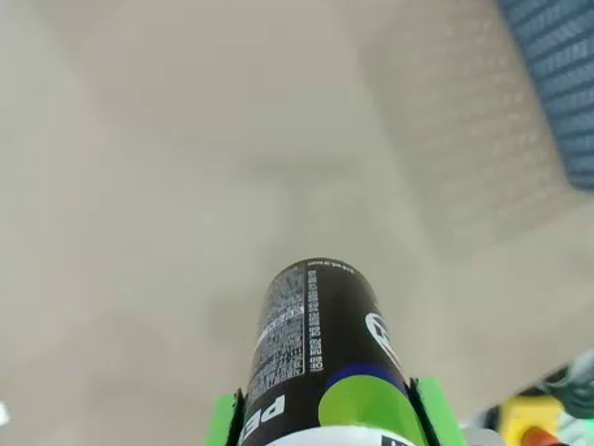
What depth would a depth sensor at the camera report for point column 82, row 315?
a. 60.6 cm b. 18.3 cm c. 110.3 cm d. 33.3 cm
d
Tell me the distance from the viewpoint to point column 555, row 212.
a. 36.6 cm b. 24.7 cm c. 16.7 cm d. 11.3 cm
a
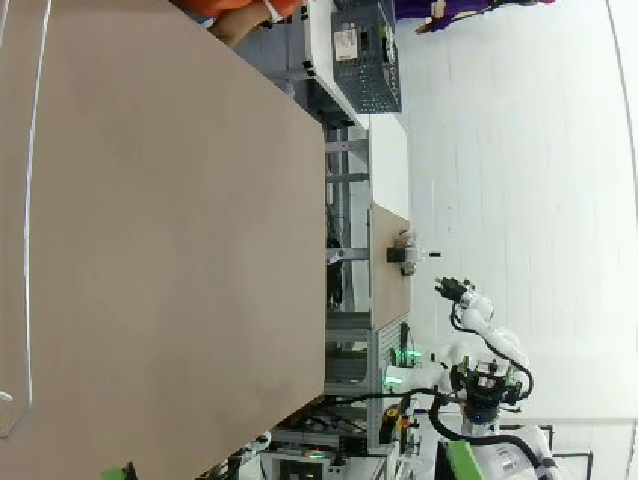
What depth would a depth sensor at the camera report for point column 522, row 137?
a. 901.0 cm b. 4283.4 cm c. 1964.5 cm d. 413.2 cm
d
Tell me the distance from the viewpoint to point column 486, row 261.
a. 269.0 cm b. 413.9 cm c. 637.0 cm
b
